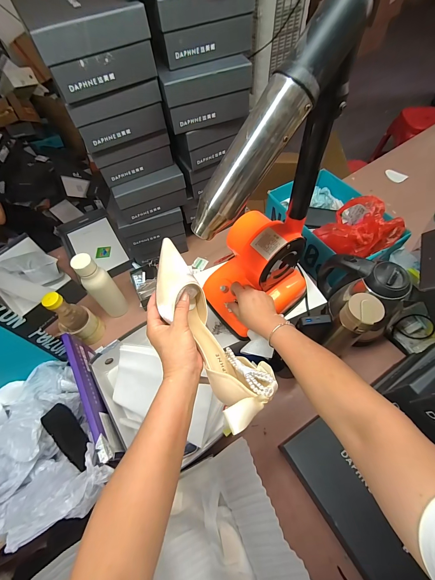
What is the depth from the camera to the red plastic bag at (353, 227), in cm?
65.8
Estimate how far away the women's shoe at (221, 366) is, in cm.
36.8
